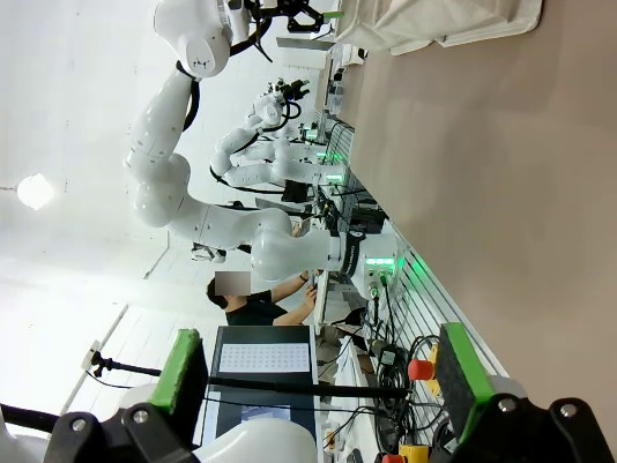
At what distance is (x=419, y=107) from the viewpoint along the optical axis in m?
0.689

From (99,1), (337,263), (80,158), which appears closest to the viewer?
(337,263)

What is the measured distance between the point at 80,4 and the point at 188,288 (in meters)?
3.453

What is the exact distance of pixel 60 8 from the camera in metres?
3.583

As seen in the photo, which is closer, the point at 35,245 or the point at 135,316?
the point at 135,316

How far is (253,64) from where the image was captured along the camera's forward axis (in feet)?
14.200

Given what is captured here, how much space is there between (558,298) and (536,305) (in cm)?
3.1

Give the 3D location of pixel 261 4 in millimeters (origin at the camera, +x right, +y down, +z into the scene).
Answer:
(-80, -376, 623)

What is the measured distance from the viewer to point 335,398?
1309mm

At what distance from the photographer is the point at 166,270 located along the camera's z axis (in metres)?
4.769

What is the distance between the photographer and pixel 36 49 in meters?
3.665

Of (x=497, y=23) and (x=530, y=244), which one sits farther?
(x=497, y=23)

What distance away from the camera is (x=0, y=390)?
2575 millimetres

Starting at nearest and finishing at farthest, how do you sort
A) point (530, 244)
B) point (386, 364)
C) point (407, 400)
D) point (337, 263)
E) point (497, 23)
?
point (530, 244), point (497, 23), point (407, 400), point (386, 364), point (337, 263)

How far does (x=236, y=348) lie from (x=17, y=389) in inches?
102.43

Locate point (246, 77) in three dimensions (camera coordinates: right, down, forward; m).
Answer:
(-0.689, -1.687, 4.384)

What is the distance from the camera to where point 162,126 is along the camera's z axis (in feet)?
2.471

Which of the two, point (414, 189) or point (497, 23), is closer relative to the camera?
point (497, 23)

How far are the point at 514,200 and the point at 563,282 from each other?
4.46 inches

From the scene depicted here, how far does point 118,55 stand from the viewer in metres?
3.961

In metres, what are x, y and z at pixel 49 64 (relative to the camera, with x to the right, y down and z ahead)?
(-2.892, -1.840, 3.772)

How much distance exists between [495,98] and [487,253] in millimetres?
177

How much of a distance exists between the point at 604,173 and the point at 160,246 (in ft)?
17.203
